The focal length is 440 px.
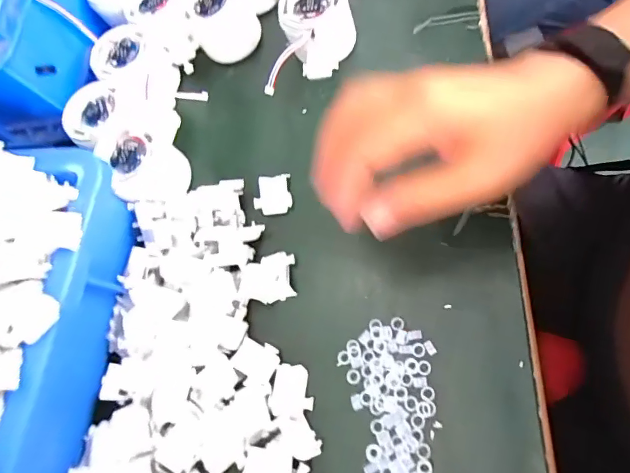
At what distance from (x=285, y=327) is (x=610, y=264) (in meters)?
0.372

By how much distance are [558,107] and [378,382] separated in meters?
0.197

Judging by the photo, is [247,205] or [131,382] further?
[247,205]

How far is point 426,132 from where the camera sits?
0.699 ft

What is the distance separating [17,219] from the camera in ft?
1.011

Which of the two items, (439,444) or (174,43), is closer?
(439,444)

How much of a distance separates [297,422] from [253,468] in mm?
36

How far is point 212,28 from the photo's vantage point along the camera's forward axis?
0.391 m

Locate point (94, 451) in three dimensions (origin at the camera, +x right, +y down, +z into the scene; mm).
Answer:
(-143, 140, 323)

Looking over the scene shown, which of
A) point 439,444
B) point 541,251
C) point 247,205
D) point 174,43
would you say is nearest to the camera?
point 439,444

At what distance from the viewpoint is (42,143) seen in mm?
436

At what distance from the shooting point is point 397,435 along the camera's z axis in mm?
279

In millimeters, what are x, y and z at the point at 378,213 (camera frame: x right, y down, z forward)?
(35, -13, 233)

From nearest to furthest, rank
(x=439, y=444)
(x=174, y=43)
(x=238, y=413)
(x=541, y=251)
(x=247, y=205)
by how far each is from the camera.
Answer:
(x=439, y=444) < (x=238, y=413) < (x=247, y=205) < (x=174, y=43) < (x=541, y=251)

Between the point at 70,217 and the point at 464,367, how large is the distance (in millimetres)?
265

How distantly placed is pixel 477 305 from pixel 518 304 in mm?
27

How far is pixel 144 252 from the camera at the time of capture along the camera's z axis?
347 mm

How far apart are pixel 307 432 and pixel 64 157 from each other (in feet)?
0.812

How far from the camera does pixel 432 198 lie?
22.4 centimetres

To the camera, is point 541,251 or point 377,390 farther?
point 541,251

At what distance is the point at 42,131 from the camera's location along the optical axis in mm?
433

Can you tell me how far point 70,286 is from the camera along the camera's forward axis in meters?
0.289

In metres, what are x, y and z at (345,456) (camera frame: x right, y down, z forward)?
(0.021, 0.136, 0.286)
